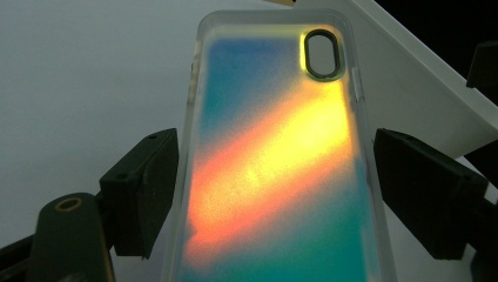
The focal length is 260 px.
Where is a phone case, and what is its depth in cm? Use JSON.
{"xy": [278, 221], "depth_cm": 7.8}
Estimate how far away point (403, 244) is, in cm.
21.9
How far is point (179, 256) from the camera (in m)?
0.076
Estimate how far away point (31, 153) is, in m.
0.131
